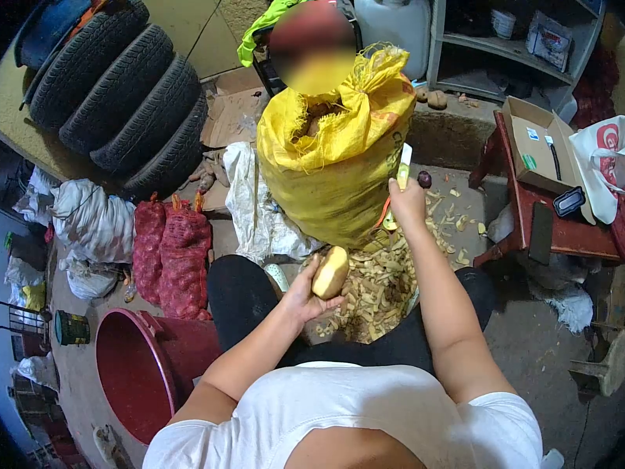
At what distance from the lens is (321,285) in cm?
39.6

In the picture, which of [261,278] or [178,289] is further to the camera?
[178,289]

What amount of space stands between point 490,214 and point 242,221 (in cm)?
98.0

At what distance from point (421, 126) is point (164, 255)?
1177mm

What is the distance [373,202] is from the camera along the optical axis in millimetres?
648

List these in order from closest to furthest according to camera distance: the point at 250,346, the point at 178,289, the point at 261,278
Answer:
the point at 250,346 < the point at 261,278 < the point at 178,289

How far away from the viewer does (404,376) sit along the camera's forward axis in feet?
0.760

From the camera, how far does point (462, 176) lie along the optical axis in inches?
34.92

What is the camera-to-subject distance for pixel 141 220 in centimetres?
101.9

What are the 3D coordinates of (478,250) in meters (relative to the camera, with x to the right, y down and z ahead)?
(0.652, 0.062, 0.781)

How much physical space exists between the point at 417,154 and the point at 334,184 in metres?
0.504

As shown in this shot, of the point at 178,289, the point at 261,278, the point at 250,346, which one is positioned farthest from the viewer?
the point at 178,289

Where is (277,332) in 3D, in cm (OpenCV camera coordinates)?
(-5.7, 15.8, 36.6)

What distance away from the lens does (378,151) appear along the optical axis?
54.0 centimetres

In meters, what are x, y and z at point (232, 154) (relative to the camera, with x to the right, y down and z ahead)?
(-0.290, -0.286, 0.798)

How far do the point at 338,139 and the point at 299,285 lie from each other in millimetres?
299

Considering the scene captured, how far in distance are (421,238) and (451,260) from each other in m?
0.582

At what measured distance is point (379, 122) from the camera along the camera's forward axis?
0.468m

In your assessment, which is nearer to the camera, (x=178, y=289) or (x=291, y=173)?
(x=291, y=173)

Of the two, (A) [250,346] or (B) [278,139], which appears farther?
(B) [278,139]

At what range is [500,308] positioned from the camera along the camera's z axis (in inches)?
27.11

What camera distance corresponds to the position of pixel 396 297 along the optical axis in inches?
31.36

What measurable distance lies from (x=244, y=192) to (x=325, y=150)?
40.2cm
